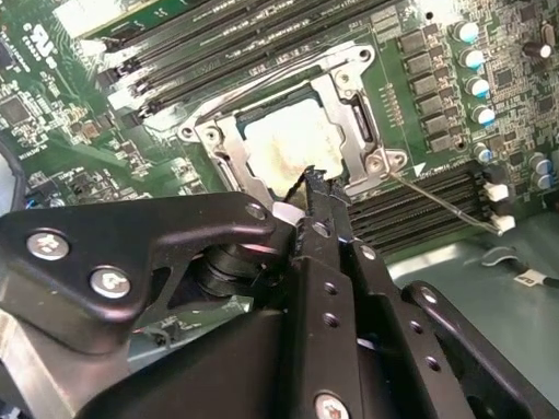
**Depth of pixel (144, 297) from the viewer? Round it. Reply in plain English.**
The camera is separated from pixel (144, 297) by 7 centimeters.

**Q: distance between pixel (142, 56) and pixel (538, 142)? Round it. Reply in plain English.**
The distance of pixel (142, 56) from pixel (538, 142) is about 20 centimeters.

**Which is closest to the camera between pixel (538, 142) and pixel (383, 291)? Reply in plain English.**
Checking pixel (538, 142) against pixel (383, 291), the one with less depth is pixel (383, 291).

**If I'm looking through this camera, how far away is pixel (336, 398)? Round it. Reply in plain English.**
Pixel (336, 398) appears at a camera distance of 6 centimeters.

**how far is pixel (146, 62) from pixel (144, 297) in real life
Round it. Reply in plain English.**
The Euclidean distance from pixel (144, 297) to pixel (146, 62) measures 16 centimeters.

